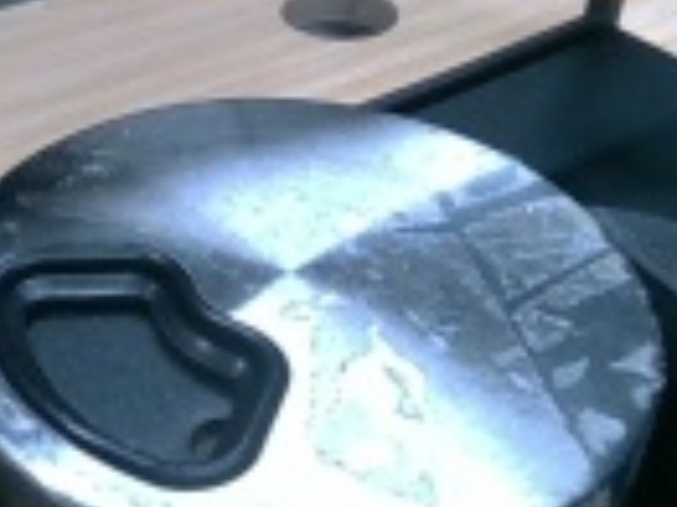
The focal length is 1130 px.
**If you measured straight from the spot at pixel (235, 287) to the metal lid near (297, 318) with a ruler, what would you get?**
~0.2 inches

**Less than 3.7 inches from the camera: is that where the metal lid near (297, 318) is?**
yep

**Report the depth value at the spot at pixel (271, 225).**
~3.2 inches

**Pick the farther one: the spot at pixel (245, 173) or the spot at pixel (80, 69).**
the spot at pixel (80, 69)

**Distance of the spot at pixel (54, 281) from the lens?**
~3.0 inches

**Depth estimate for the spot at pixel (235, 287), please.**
~3.0 inches

